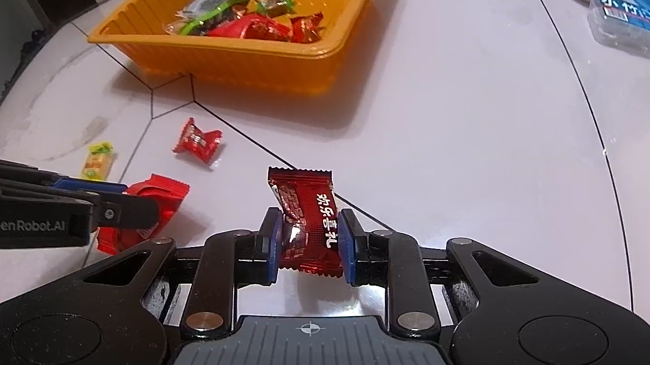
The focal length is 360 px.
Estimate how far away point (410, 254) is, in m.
0.082
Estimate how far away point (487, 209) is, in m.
0.201
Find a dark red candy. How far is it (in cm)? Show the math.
Position in the image: (309, 224)
Endpoints: (299, 169), (313, 274)
Apparent size = √((313 - 299)² + (274 - 169)²) = 106 px
Real size ≈ 4.4 cm
Depth = focal length · real size / apparent size = 360 · 4.4 / 106 = 14.9 cm
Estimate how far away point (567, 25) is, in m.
0.291
